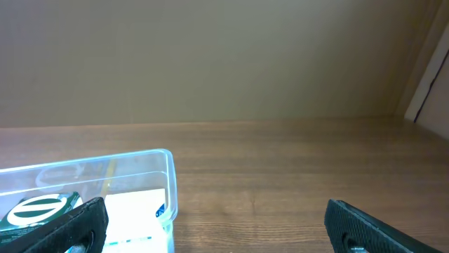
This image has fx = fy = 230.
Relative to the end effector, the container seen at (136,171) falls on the left.
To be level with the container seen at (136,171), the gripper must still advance 20 cm.
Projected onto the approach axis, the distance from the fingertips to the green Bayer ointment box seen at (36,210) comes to 12 cm.
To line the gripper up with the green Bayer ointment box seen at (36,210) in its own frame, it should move 22 cm to the left and 13 cm down.
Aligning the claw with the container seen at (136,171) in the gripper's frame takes 13 cm to the left and 13 cm down.
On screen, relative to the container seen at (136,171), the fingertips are lower.
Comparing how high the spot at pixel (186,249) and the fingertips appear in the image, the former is lower.
